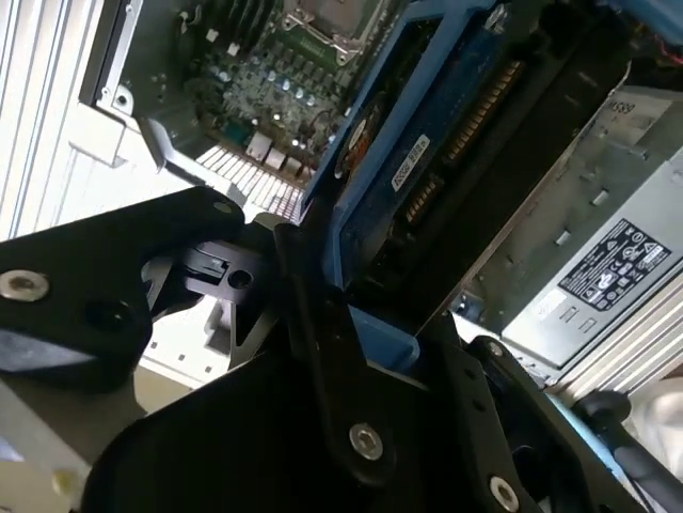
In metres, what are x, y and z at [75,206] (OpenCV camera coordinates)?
(-0.304, -0.056, 0.478)

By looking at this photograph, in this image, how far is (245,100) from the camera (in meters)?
0.396

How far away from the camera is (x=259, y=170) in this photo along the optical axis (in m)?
0.386

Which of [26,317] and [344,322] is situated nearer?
[26,317]

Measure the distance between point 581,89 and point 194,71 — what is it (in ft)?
1.230

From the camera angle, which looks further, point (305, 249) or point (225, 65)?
point (225, 65)

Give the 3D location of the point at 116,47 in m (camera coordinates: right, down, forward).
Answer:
(-0.133, -0.124, 0.249)

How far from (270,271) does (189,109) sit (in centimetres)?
29.5

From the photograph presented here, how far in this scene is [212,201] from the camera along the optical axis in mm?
105

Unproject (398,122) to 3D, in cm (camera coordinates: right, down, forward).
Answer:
(1.7, -4.0, 12.7)

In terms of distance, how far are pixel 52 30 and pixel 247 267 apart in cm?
44.1

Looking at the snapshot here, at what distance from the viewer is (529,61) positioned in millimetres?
89

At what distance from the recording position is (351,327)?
89 mm

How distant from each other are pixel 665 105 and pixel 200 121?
14.27 inches

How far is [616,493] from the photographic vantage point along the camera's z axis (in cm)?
8.4

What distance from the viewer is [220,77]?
38.2cm

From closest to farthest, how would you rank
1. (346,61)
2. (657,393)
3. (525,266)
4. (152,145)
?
(152,145), (525,266), (346,61), (657,393)

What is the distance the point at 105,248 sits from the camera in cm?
7.8

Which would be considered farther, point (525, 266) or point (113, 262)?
point (525, 266)

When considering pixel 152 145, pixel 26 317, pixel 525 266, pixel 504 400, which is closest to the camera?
pixel 26 317

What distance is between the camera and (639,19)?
8.2cm

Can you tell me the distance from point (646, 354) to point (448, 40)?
1.957ft
